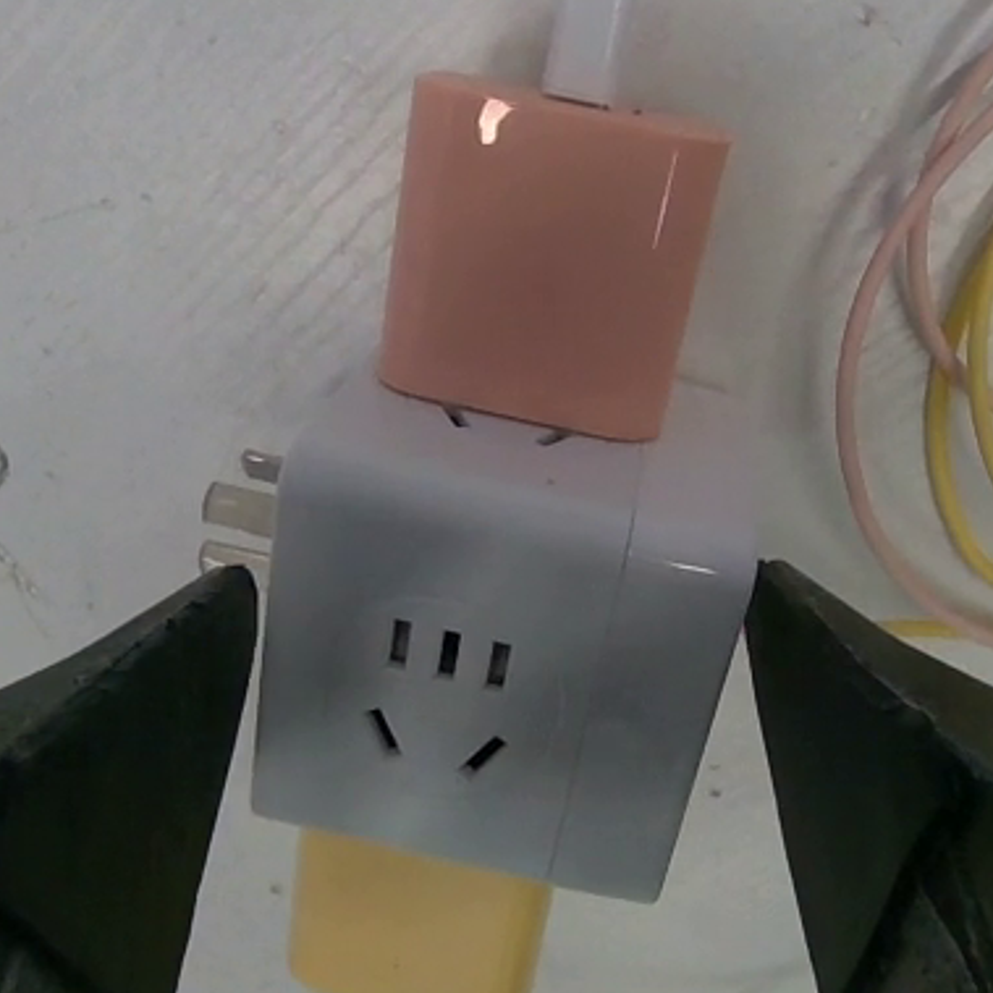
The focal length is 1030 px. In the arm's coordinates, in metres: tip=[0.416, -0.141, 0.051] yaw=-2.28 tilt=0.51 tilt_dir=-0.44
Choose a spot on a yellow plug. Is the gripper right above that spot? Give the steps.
Yellow plug: pixel (412, 934)
Going straight down, the gripper lands at: (502, 572)
Gap right in the picture ≈ -0.011 m
Gap up in the picture ≈ -0.052 m
Picture right, in the arm's axes = (cos(yaw), sin(yaw)) = (cos(-2.28), sin(-2.28)) = (-0.651, -0.759)
Picture up, in the arm's axes = (-sin(yaw), cos(yaw)) = (0.759, -0.651)
Move = gap right × picture right + gap up × picture up = -0.011 × (-0.651, -0.759) + (-0.052) × (0.759, -0.651) = (-0.032, 0.042) m
Goal = tip + move = (0.416, -0.141) + (-0.032, 0.042) = (0.384, -0.099) m
Distance to move = √((-0.032)² + 0.042²) = 0.053 m
Lined up (within 0.02 m)? 0.053 ≥ 0.02, so no
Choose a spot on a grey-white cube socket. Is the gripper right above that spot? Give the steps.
Grey-white cube socket: pixel (509, 598)
Going straight down, the gripper lands at: (502, 572)
Gap right in the picture ≈ 0.006 m
Gap up in the picture ≈ 0.010 m (as if seen from straight overhead; perspective puts the point's pixel below the landing spot)
Picture right, in the arm's axes = (cos(yaw), sin(yaw)) = (cos(-2.28), sin(-2.28)) = (-0.651, -0.759)
Picture up, in the arm's axes = (-sin(yaw), cos(yaw)) = (0.759, -0.651)
Move = gap right × picture right + gap up × picture up = 0.006 × (-0.651, -0.759) + 0.010 × (0.759, -0.651) = (0.004, -0.011) m
Goal = tip + move = (0.416, -0.141) + (0.004, -0.011) = (0.420, -0.152) m
Distance to move = √(0.004² + (-0.011)²) = 0.012 m
Lined up (within 0.02 m)? 0.012 < 0.02, so yes
